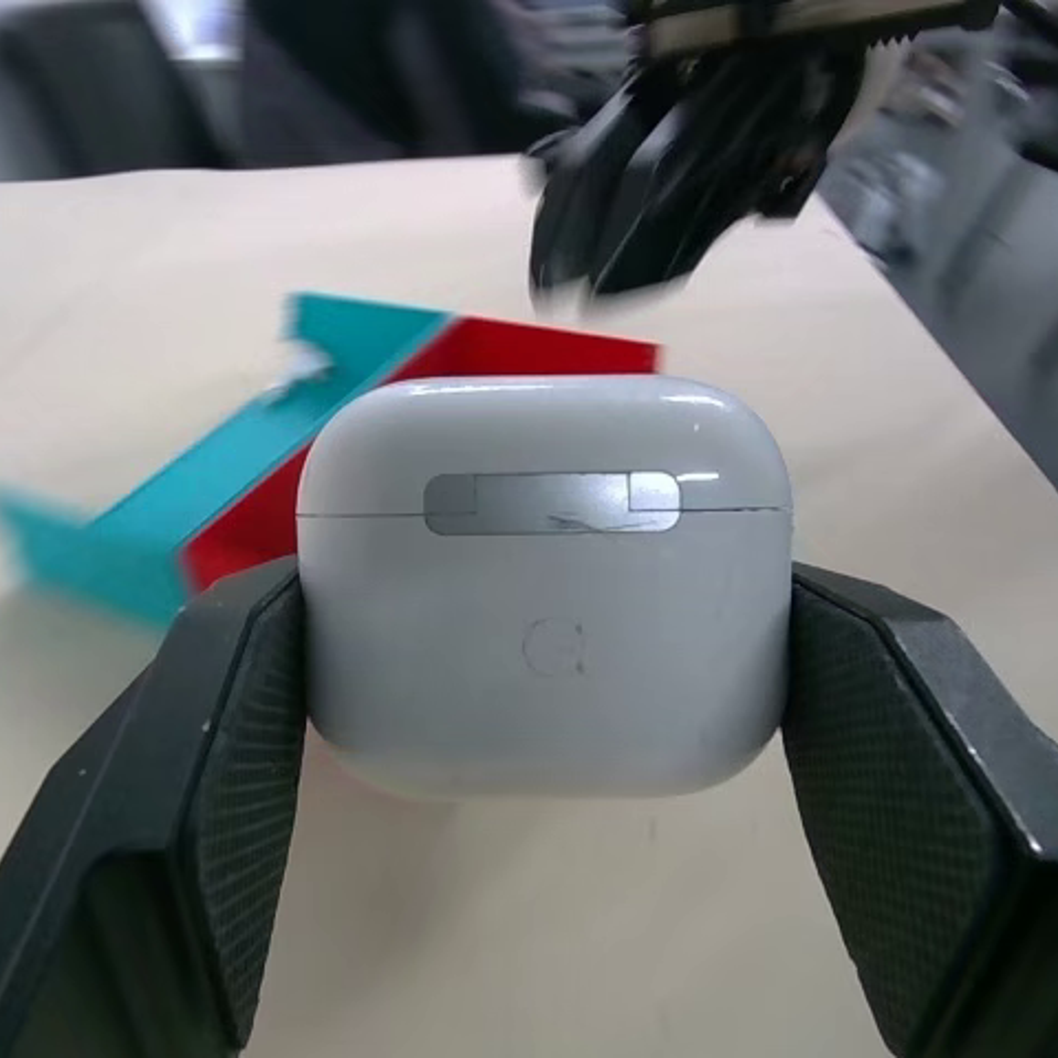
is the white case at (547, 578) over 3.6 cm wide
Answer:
yes
